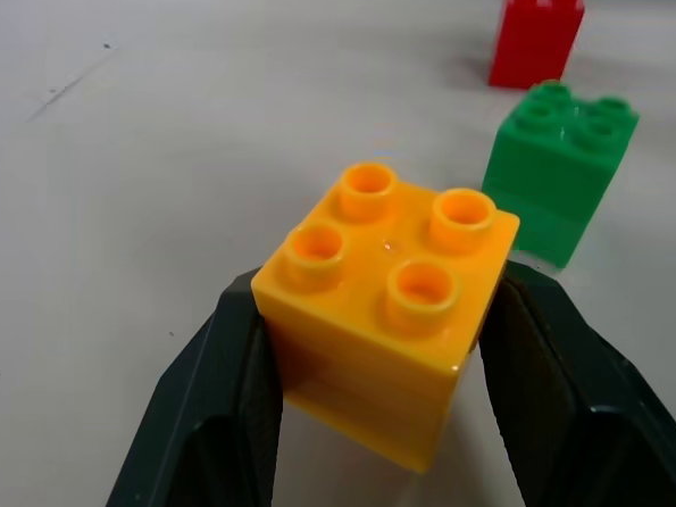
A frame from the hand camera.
**Is it the spot at pixel column 318, row 299 or the spot at pixel column 604, row 158 that's farther from the camera?**
the spot at pixel column 604, row 158

**Is it the spot at pixel column 348, row 244 or the spot at pixel column 545, row 134 that's farther from the camera?**
the spot at pixel column 545, row 134

**From where this photo was taken, how far away is the spot at pixel column 360, row 387? Round it. Write numbers in words.**
seven centimetres

**Can you measure the spot at pixel column 424, row 355 to the spot at pixel column 318, row 299? Round it. Write numbers in words.**
two centimetres

